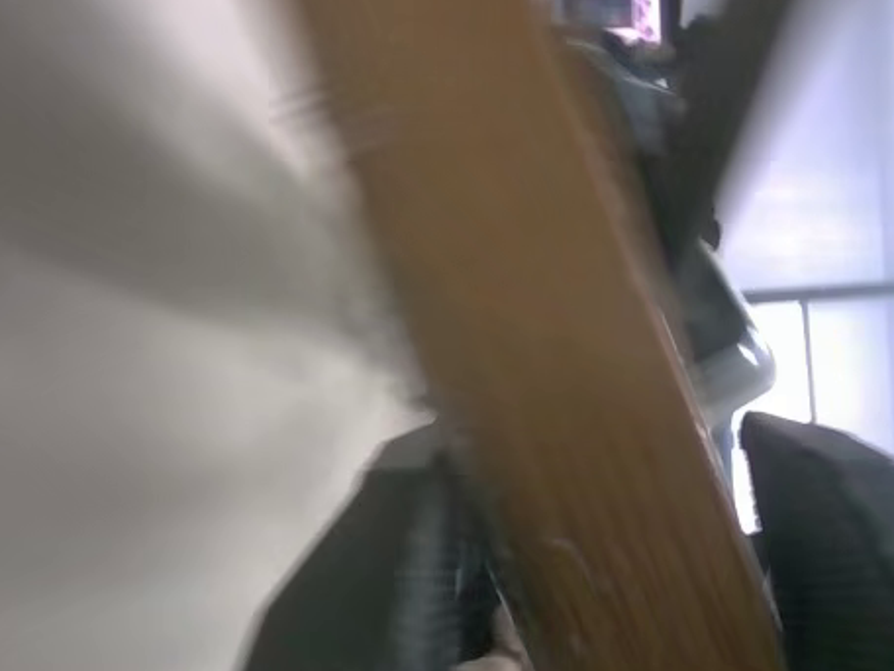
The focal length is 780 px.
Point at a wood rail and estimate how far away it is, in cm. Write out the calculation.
Position in the image: (557, 401)
Edge pixels: (447, 413), (668, 331)
Span in pixels = sqrt((668 - 447)**2 + (413 - 331)**2) = 236 px
Actual span ~ 2.4 cm
Depth = focal length * actual span / span in pixels = 780 * 2.4 / 236 = 7.9 cm
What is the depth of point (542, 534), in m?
0.079
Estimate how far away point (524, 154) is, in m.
0.077
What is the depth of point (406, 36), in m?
0.078
